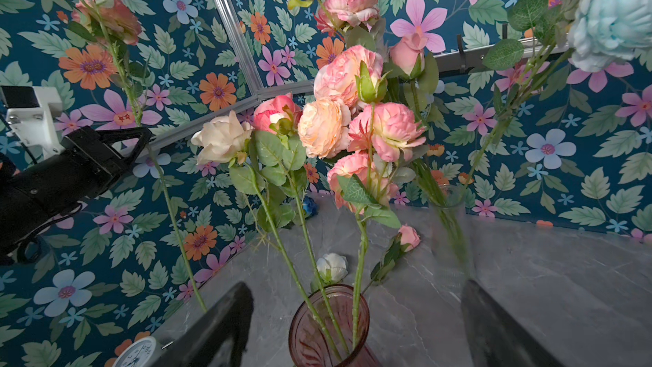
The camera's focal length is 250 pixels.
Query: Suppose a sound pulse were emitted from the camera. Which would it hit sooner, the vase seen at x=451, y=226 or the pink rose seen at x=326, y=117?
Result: The pink rose
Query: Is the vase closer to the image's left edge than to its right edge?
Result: No
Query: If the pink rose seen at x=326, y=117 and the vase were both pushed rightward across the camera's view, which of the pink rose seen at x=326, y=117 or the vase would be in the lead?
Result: The vase
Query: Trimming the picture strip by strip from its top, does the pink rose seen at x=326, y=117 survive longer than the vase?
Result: No
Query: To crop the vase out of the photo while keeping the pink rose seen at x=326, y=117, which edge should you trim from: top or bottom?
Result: Bottom
